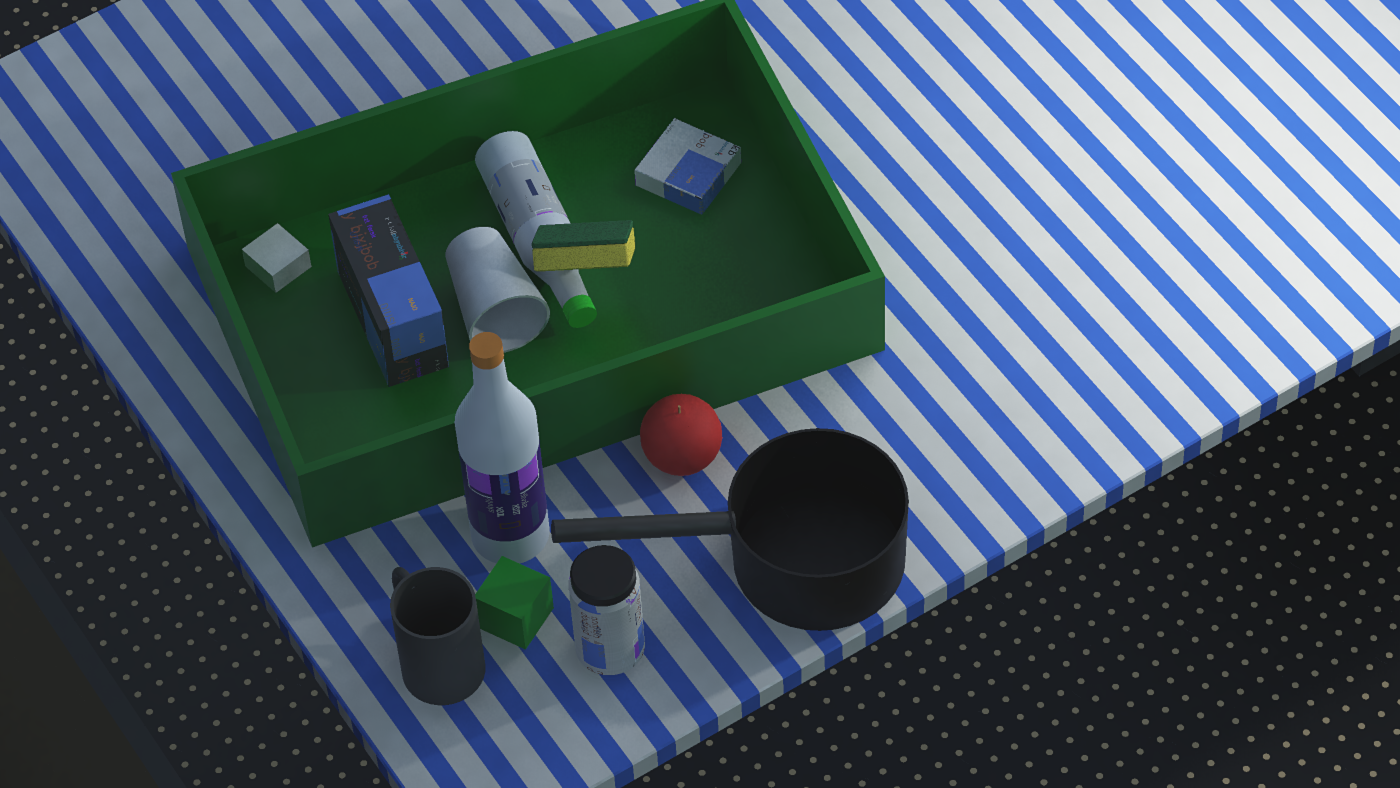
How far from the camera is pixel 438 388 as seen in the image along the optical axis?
403.2cm

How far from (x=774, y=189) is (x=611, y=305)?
0.719 ft

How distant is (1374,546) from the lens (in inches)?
193.02

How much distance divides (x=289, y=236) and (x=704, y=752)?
965 mm

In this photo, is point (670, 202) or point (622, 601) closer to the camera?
point (622, 601)

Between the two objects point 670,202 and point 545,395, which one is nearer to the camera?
point 545,395

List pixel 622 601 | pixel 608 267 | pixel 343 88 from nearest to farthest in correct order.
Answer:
pixel 622 601, pixel 608 267, pixel 343 88

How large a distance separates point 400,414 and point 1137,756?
1.155 metres

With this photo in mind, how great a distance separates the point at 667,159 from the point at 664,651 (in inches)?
22.67

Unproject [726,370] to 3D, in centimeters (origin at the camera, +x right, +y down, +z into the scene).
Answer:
(2.6, -2.3, 396.7)

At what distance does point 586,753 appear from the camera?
12.408 ft

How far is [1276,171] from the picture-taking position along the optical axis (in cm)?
416.0

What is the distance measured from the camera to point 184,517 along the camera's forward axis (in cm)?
499.0

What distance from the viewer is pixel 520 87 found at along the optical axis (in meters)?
4.143

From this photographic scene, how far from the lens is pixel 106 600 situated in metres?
4.922

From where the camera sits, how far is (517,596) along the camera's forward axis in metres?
3.824

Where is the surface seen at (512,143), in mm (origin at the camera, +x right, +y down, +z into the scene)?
(-190, -254, 4137)
